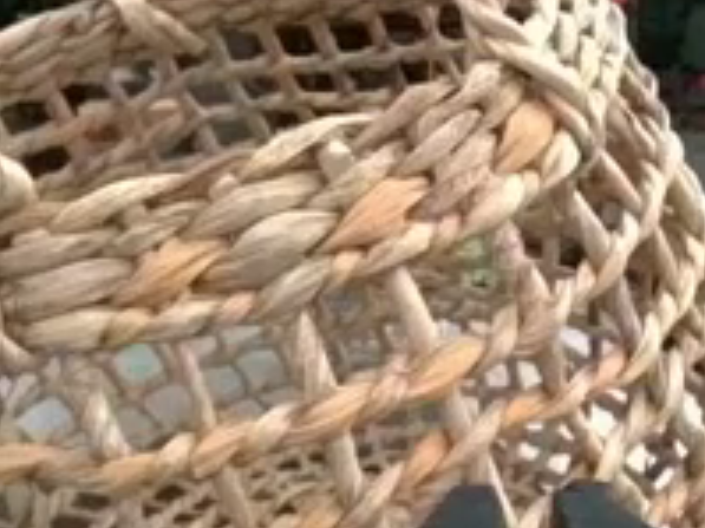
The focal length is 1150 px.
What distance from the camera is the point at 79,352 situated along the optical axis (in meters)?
0.201

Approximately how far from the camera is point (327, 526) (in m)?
0.216

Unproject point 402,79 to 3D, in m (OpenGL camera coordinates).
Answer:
(0.020, 0.070, -0.451)

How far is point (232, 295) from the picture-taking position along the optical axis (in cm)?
20.6

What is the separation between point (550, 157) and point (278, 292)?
2.66 inches

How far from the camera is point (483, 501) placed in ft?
0.318

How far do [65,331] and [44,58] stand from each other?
259 mm

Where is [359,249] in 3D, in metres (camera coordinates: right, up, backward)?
(0.002, 0.002, -0.212)

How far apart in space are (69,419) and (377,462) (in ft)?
0.192

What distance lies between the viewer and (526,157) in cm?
23.1

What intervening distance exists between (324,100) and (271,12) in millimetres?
42

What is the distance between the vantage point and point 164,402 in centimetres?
21.0

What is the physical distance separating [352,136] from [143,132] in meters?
0.262

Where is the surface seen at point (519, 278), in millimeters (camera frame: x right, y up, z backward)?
(33, -3, -227)

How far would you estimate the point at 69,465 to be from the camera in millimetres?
209

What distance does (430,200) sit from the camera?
22.0 centimetres

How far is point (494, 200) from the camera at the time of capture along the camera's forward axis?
8.75 inches

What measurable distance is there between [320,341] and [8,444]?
6.0 centimetres
